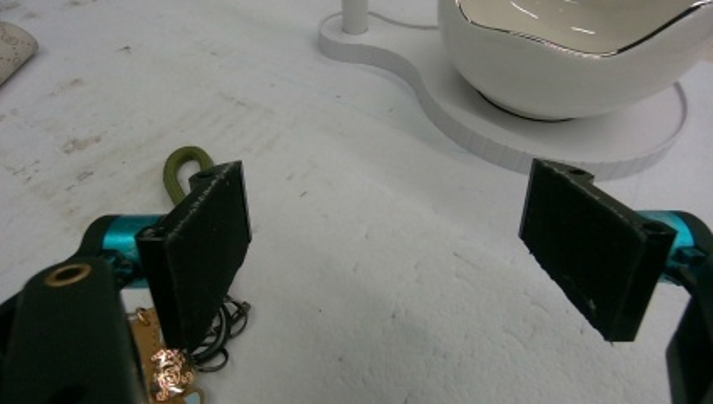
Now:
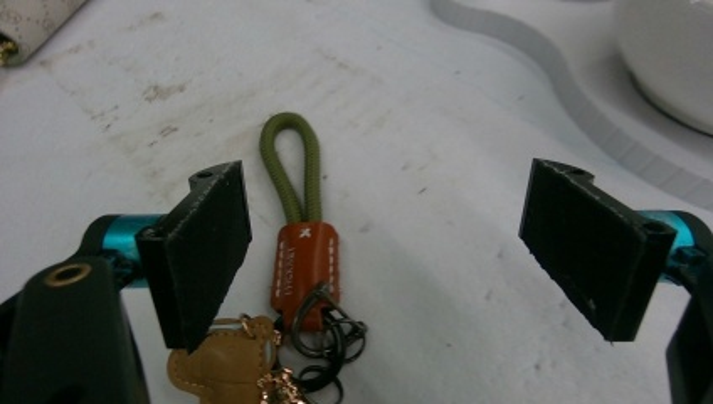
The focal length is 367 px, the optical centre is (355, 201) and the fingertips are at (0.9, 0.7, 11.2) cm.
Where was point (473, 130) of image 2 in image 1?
[349, 141]
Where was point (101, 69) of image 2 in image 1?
[23, 132]
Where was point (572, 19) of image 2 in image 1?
[428, 45]
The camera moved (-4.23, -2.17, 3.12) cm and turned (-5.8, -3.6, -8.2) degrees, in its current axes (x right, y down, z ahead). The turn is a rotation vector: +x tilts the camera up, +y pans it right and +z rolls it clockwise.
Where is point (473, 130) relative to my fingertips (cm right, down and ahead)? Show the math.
In image 1: (349, 141)
Lens distortion: small
Without the rotation = (349, 141) rotated by (5.8, 3.6, 8.2) degrees = (384, 103)
Disparity in x = 384 − 473 = -89 px
Pixels from centre = 384 − 355 = 29 px
Depth = (focal length × move right − pixels from centre × move ahead) / disparity = (367 × (-4.23) − 29 × 3.12) / (-89) = (-1552.41 − 90.48) / (-89) = -1642.89 / (-89) = 18.5 cm
Right of the camera = (x − centre x) × depth / focal length = (473 − 355) × 18.5 / 367 = 5.9 cm
Down from the camera = (y − centre y) × depth / focal length = (130 − 201) × 18.5 / 367 = -3.6 cm
Offset = (right, down, depth) − fingertips = (5.9, -3.6, 18.5) − (0.9, 0.7, 11.2) = (5.0, -4.3, 7.3) cm
Between the fingers? no
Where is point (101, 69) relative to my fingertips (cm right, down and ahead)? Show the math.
In image 1: (23, 132)
Lens distortion: small
Without the rotation = (23, 132) rotated by (5.8, 3.6, 8.2) degrees = (69, 53)
Disparity in x = 69 − 101 = -32 px
Pixels from centre = 69 − 355 = -286 px
Depth = (focal length × move right − pixels from centre × move ahead) / disparity = (367 × (-4.23) − (-286) × 3.12) / (-32) = (-1552.41 − (-892.32)) / (-32) = -660.09 / (-32) = 20.6 cm
Right of the camera ≈ -14.4 cm
Down from the camera ≈ -7.5 cm
Offset = (right, down, depth) − fingertips = (-14.4, -7.5, 20.6) − (0.9, 0.7, 11.2) = (-15.3, -8.2, 9.4) cm
Between the fingers? no
